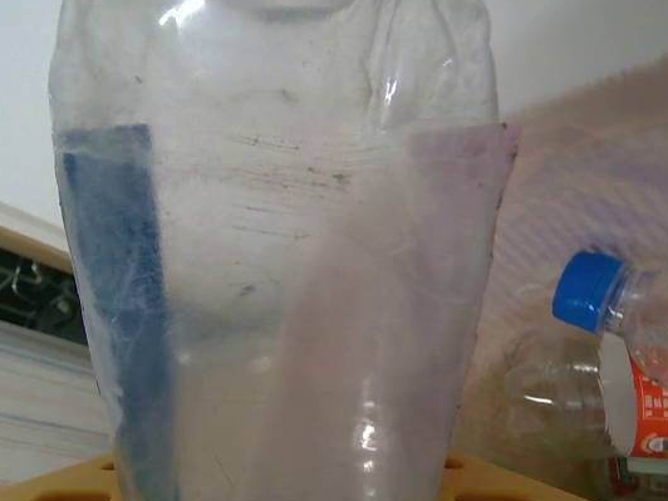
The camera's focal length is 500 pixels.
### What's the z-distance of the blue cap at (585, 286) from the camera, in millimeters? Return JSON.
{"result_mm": 189}

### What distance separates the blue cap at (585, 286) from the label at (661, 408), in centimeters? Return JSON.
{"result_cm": 5.5}

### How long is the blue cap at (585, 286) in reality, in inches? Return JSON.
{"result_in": 1.1}

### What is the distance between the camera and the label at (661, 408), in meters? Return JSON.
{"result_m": 0.188}

